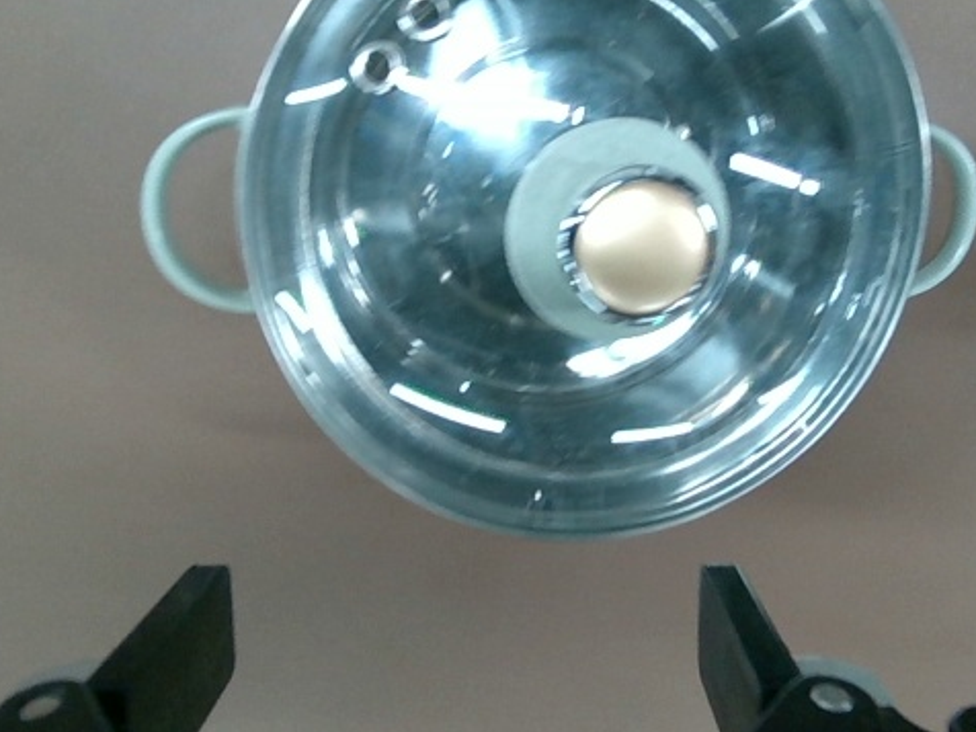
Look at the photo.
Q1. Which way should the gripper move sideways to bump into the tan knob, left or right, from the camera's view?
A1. right

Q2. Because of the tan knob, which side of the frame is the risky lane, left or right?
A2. right

